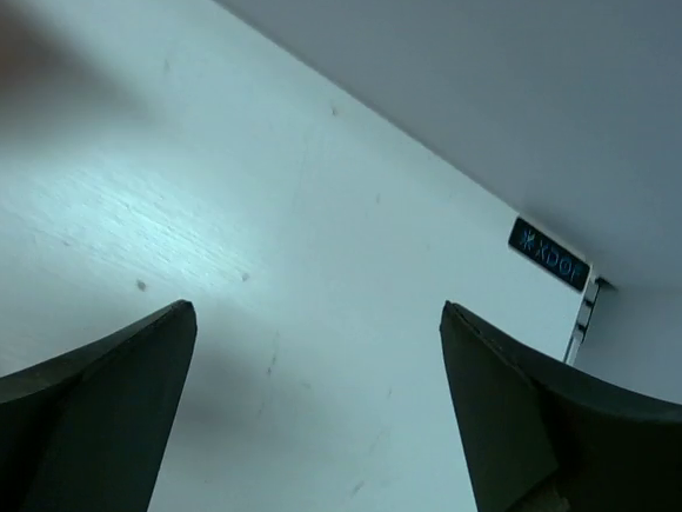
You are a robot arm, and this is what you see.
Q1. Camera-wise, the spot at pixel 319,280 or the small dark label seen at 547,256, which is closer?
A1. The spot at pixel 319,280.

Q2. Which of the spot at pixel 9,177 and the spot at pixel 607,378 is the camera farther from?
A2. The spot at pixel 607,378.

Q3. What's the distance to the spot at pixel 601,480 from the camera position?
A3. 6 cm.

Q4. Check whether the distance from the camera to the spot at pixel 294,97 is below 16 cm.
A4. No.

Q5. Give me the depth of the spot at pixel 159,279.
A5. 33 cm.

